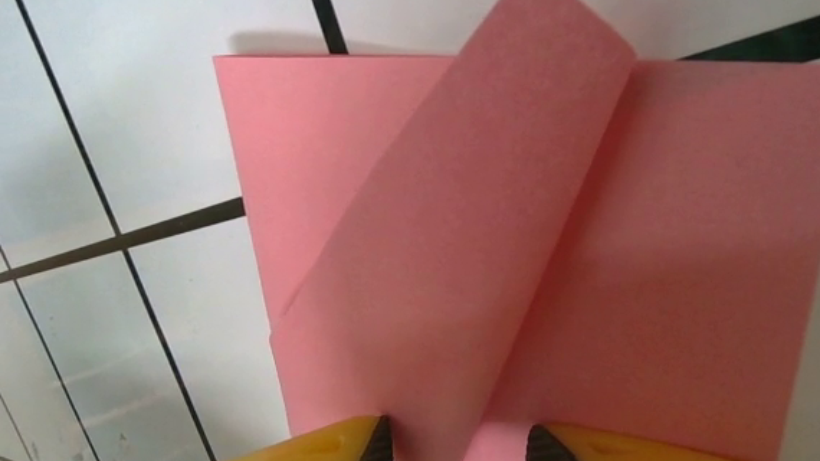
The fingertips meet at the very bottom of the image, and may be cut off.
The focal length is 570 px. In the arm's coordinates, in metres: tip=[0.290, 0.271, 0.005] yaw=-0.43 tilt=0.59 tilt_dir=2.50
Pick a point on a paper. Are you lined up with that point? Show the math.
Paper: at (468, 270)
Going straight down, the gripper lands at: (472, 442)
Gap right in the image ≈ 0.002 m
Gap up in the image ≈ 0.032 m
Image right, in the arm's axes = (cos(yaw), sin(yaw)) = (cos(-0.43), sin(-0.43)) = (0.909, -0.417)
Image up, in the arm's axes = (-sin(yaw), cos(yaw)) = (0.417, 0.909)
Move = gap right · image right + gap up · image up = 0.002 · (0.909, -0.417) + 0.032 · (0.417, 0.909) = (0.015, 0.028) m
Goal = tip + move = (0.290, 0.271) + (0.015, 0.028) = (0.305, 0.299) m
Length of the move = √(0.015² + 0.028²) = 0.032 m
Lined up (within 0.02 m)? 0.032 ≥ 0.02, so no
